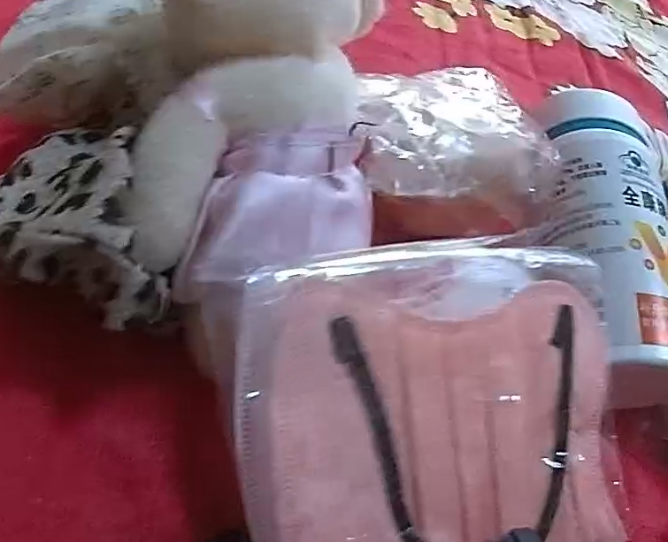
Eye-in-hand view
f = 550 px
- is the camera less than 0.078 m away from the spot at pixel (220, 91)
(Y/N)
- N
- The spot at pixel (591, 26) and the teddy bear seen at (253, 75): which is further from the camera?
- The spot at pixel (591, 26)
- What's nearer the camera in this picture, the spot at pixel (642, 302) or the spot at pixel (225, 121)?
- The spot at pixel (225, 121)
